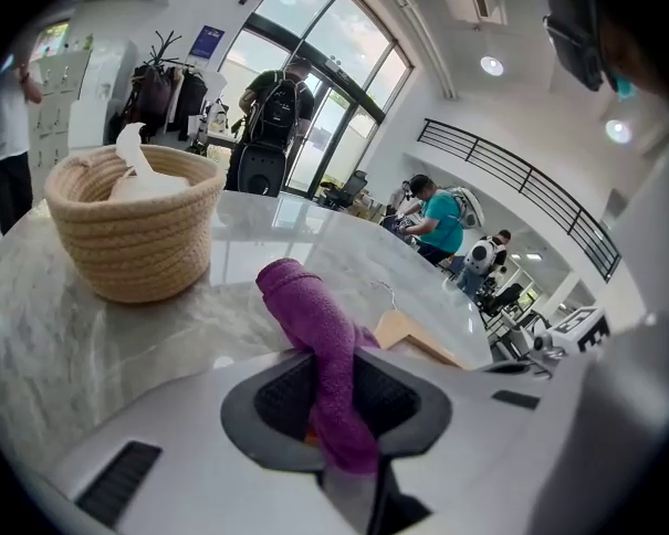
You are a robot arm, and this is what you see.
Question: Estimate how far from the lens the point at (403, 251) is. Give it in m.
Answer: approximately 0.654 m

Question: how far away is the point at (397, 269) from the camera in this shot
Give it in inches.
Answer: approximately 17.4 in

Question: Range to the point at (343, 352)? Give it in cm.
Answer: approximately 8.3 cm

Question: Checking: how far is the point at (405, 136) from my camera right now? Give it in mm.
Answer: approximately 3752 mm

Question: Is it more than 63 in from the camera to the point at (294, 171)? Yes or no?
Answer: yes

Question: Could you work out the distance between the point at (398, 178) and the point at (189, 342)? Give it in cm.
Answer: approximately 589.5 cm

